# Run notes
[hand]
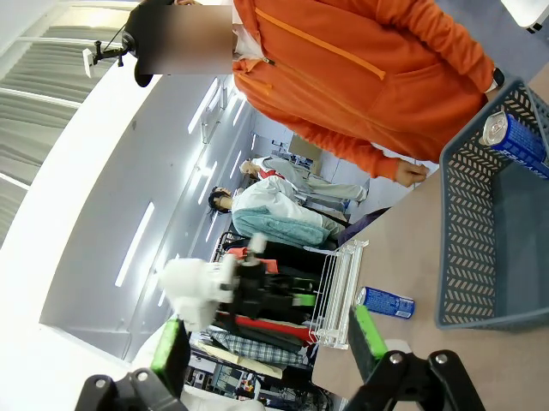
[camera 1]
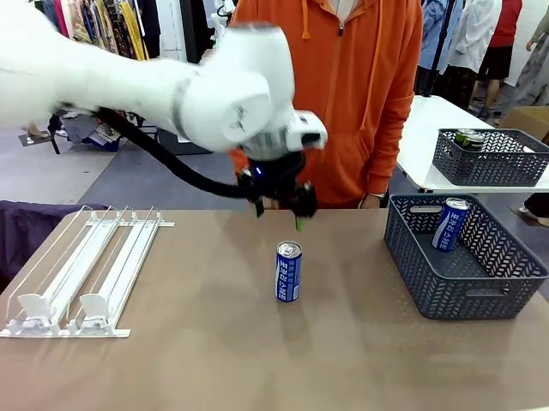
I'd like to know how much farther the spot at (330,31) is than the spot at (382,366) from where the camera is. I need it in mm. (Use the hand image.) About 417 millimetres
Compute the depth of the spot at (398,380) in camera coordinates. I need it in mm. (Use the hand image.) About 87 millimetres
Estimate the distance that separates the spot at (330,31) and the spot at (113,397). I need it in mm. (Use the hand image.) About 613 millimetres
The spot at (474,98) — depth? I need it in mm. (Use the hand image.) About 545 millimetres
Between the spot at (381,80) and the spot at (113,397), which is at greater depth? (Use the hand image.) The spot at (381,80)
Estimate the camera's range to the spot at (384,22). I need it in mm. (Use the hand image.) About 487 millimetres
